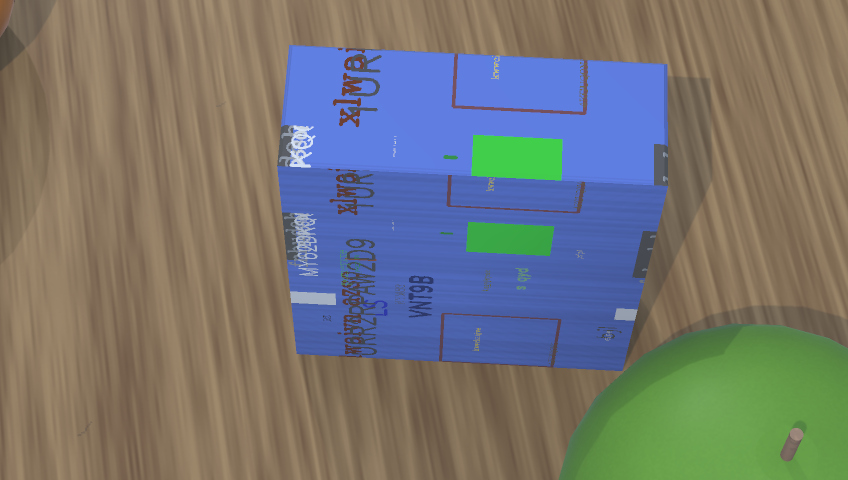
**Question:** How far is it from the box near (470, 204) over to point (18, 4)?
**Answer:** about 16.9 cm

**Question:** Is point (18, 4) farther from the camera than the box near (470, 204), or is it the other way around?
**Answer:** point (18, 4)

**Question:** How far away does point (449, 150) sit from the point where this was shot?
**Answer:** about 38.5 cm

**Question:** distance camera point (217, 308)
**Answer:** about 46.6 cm

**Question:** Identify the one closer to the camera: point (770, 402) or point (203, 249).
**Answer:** point (770, 402)

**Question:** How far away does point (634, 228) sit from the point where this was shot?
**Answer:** about 39.8 cm

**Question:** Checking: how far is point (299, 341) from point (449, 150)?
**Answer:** about 8.7 cm

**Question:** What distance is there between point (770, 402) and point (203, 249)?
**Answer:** about 15.6 cm

